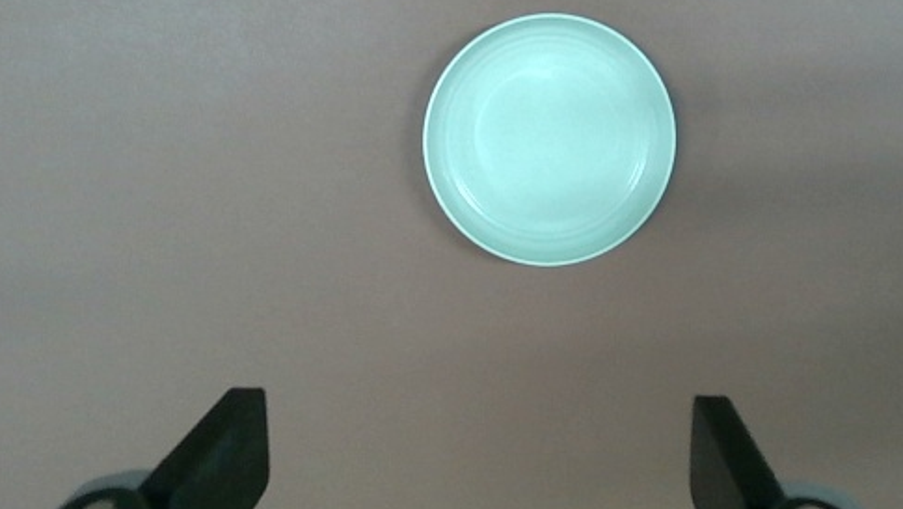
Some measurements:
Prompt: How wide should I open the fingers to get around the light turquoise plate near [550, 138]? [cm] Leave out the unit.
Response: 18

